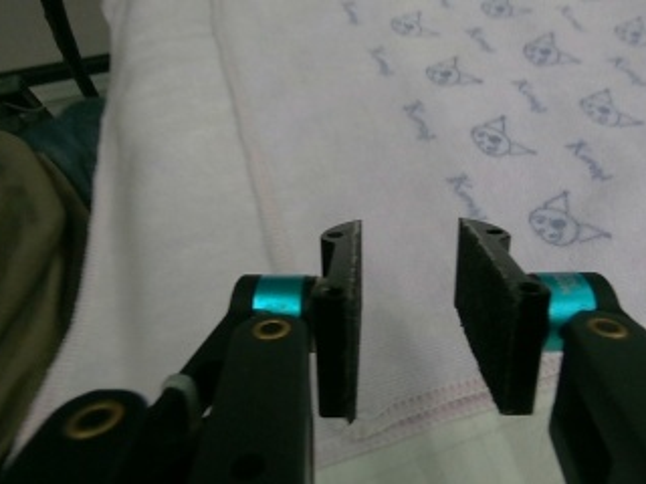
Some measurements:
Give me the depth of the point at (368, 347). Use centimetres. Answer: 15.7
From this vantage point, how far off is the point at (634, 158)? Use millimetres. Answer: 186
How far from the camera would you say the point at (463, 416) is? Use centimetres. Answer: 14.0
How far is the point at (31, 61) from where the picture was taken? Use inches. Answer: 51.5
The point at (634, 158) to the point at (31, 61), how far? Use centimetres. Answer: 154.8
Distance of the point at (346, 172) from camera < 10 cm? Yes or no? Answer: No
